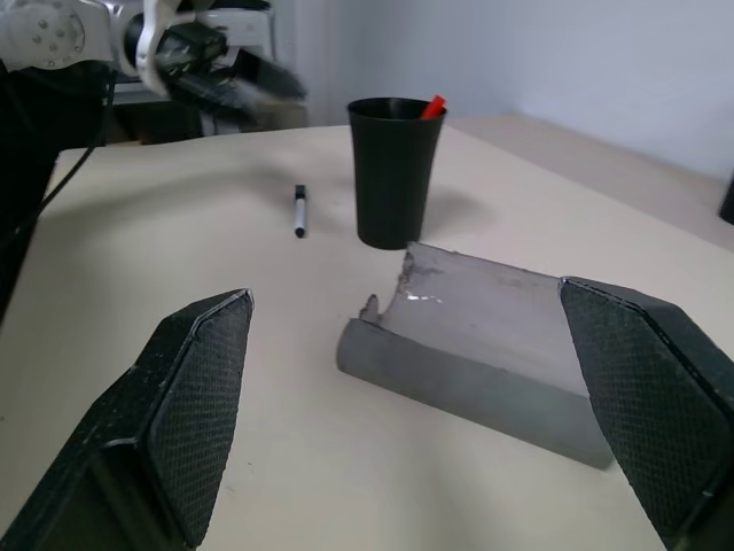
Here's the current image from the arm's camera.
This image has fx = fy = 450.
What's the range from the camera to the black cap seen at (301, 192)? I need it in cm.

46.6cm

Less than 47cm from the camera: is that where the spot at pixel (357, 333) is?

Yes

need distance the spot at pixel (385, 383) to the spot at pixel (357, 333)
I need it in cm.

3.3cm

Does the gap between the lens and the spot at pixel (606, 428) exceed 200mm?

No

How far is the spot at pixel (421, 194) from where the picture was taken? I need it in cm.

37.8cm

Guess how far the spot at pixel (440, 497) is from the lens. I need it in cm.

20.1cm

